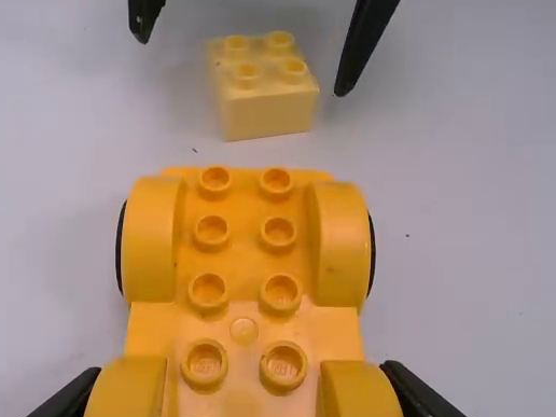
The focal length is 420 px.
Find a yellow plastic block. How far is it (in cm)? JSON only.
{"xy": [265, 86], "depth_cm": 13.8}
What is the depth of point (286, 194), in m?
0.11
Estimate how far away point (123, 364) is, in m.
0.08
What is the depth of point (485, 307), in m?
0.12
